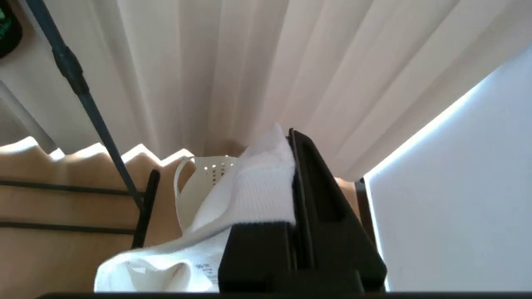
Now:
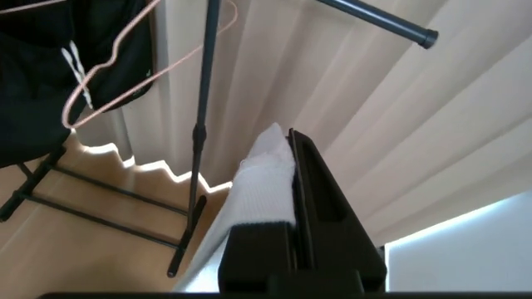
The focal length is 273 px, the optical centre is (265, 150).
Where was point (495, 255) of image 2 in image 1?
[480, 147]
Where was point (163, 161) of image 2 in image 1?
[98, 144]
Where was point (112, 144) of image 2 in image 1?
[30, 138]
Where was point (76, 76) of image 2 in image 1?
out of view
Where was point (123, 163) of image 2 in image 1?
[50, 156]
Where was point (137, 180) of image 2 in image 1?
[71, 171]
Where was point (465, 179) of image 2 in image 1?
[434, 70]
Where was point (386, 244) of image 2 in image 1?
[365, 175]
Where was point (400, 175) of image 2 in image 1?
[361, 85]
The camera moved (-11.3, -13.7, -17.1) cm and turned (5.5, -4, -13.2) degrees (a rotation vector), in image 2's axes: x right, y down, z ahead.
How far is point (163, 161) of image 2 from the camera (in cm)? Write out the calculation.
Match in image 1: (98, 144)
Lens distortion: small
Without the rotation = (98, 144) rotated by (-5.5, 4, 13.2) degrees = (126, 135)
Parallax in x = 126 - 163 = -37 px
Pixels from centre = 126 - 265 = -139 px
Depth = (focal length × move right - pixels from centre × move ahead) / parallax = (273 × (-11.3) - (-139) × (-17.1)) / (-37) = (-3084.9 - 2376.9) / (-37) = -5461.8 / (-37) = 147.6 cm
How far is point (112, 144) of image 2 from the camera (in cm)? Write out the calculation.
Match in image 1: (30, 138)
Lens distortion: small
Without the rotation = (30, 138) rotated by (-5.5, 4, 13.2) degrees = (68, 116)
Parallax in x = 68 - 112 = -44 px
Pixels from centre = 68 - 265 = -197 px
Depth = (focal length × move right - pixels from centre × move ahead) / parallax = (273 × (-11.3) - (-197) × (-17.1)) / (-44) = (-3084.9 - 3368.7) / (-44) = -6453.6 / (-44) = 146.7 cm
